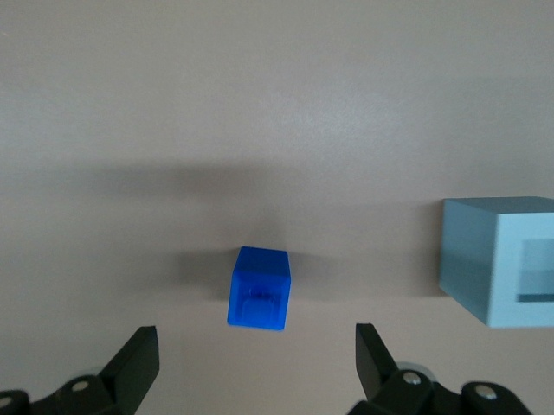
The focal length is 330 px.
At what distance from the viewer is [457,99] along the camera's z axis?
301 mm

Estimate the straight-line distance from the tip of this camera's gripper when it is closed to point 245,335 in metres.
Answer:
0.20

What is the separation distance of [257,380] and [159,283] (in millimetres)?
142

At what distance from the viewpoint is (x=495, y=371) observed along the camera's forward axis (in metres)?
0.35

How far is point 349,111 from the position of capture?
0.30 m

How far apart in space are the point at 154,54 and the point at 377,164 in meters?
0.22

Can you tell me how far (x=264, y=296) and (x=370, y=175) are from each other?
0.15 meters

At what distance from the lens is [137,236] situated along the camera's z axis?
0.32 m

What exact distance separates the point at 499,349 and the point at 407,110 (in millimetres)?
265

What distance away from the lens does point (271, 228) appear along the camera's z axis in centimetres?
31.7

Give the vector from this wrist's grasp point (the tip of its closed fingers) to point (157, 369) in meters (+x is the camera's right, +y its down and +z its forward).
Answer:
(-0.041, 0.013, -0.019)

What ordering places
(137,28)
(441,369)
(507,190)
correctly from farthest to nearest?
(441,369), (507,190), (137,28)

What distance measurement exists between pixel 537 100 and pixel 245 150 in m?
0.27

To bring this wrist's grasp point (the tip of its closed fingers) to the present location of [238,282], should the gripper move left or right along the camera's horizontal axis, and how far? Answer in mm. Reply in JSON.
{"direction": "left", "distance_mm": 22}

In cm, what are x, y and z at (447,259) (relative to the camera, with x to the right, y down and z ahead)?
(15.5, 4.8, 31.0)

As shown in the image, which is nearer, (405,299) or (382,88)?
(382,88)

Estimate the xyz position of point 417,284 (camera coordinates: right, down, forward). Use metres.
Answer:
(0.135, 0.075, 0.329)

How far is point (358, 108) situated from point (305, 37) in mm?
77

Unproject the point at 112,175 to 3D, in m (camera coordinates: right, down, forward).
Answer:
(-0.155, -0.030, 0.305)

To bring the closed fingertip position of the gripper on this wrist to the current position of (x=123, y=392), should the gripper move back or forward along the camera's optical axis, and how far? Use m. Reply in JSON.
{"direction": "back", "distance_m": 0.046}

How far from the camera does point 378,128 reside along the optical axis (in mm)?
303

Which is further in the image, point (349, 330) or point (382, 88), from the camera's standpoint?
point (349, 330)

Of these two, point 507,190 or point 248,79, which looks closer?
point 248,79

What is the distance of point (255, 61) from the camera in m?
0.29

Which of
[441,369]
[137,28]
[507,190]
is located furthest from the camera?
[441,369]

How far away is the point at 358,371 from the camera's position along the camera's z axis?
13.2cm

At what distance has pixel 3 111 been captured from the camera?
0.962 feet
